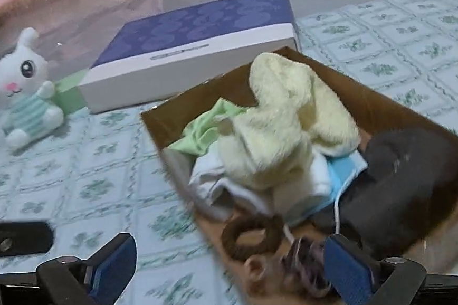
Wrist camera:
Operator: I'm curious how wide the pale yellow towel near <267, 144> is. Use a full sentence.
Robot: The span of the pale yellow towel near <267, 144> from edge to edge is 13 centimeters.
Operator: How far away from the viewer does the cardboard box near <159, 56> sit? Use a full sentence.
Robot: The cardboard box near <159, 56> has a depth from the camera of 61 centimeters.
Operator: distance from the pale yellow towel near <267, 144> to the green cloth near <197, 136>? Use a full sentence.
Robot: The Euclidean distance from the pale yellow towel near <267, 144> to the green cloth near <197, 136> measures 14 centimeters.
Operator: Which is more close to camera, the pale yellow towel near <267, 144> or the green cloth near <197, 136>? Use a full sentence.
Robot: Of the pale yellow towel near <267, 144> and the green cloth near <197, 136>, the lower depth value goes to the pale yellow towel.
